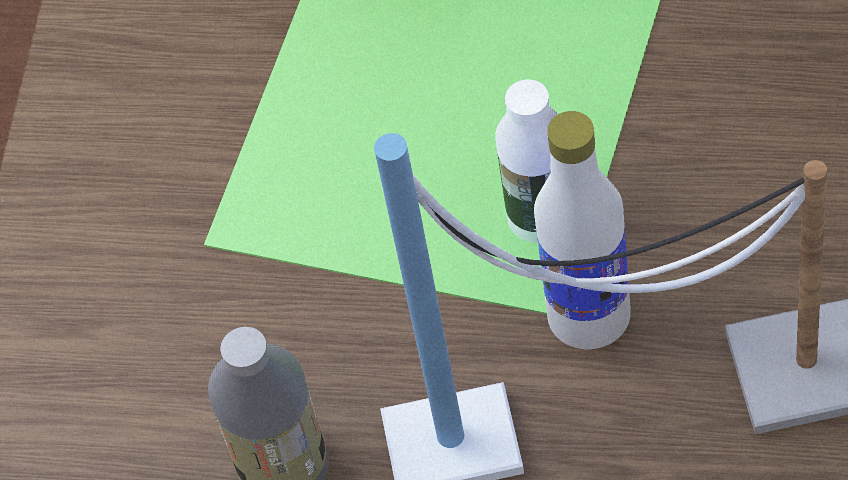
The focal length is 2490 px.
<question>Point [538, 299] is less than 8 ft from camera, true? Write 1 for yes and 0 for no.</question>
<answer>1</answer>
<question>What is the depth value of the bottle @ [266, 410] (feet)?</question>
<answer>5.4 ft</answer>
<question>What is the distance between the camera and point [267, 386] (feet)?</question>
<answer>5.3 ft</answer>
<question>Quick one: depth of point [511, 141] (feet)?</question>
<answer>5.7 ft</answer>
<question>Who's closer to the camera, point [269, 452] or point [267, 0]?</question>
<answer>point [269, 452]</answer>
